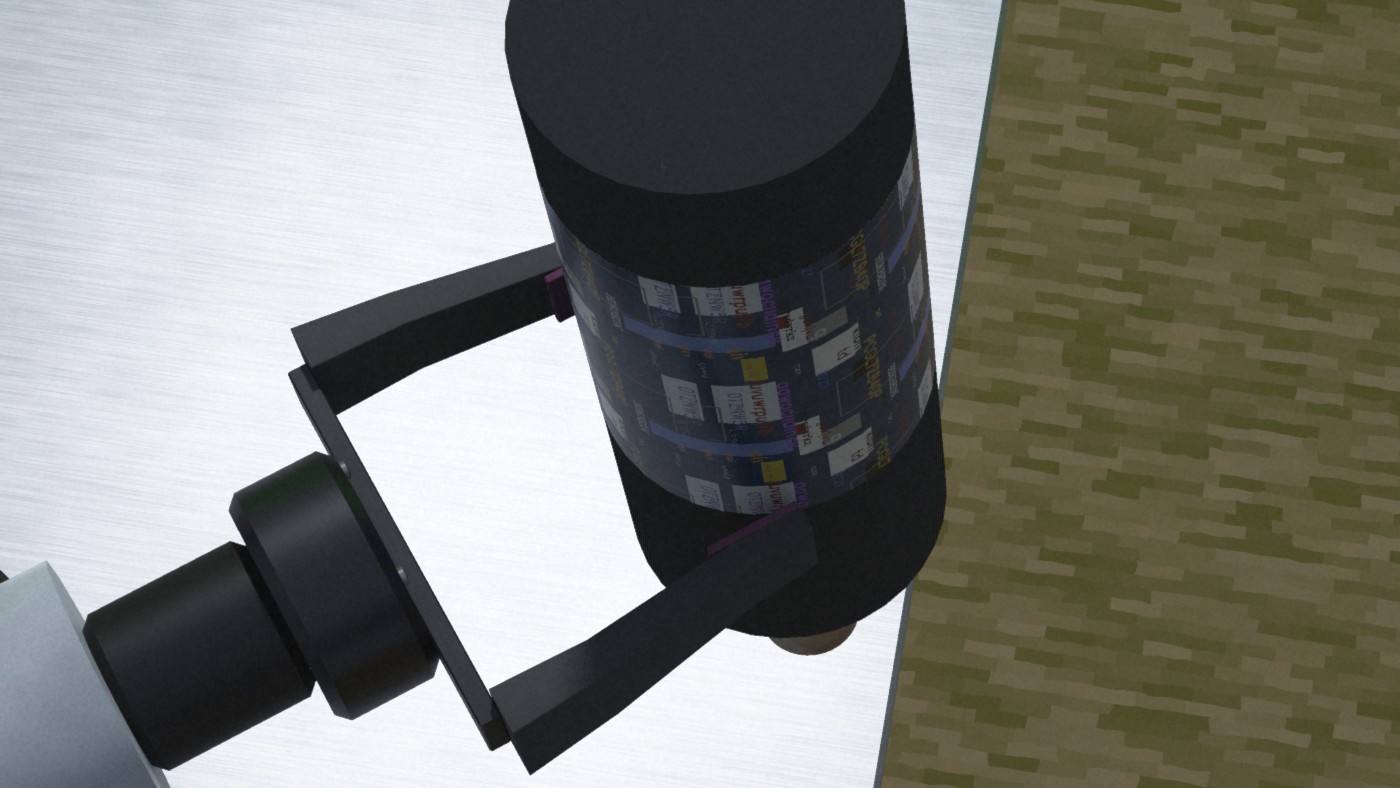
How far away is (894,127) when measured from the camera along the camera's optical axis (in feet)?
2.430

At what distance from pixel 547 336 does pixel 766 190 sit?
52.9cm

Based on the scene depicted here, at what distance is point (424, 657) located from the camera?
0.838 meters

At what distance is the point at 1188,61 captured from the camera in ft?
7.769

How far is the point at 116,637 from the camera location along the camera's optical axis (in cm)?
83.0

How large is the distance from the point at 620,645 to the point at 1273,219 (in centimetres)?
153.9

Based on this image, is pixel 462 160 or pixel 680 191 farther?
pixel 462 160

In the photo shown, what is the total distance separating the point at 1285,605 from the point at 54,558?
44.36 inches

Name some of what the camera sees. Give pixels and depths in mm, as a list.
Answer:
- bottle [748, 278]: 748 mm

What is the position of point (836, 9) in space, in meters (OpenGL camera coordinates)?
(0.030, 0.084, -0.734)

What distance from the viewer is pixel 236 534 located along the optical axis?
1.199m

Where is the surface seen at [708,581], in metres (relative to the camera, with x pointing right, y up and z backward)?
(0.002, -0.046, -0.833)

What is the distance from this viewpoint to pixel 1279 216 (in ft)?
7.545

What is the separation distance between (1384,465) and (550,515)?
3.652 feet

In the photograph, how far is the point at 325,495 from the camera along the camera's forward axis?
0.832m

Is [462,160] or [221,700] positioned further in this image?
[462,160]

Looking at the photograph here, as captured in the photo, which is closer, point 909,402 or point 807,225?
point 807,225

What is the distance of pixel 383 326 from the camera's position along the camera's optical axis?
2.870 feet
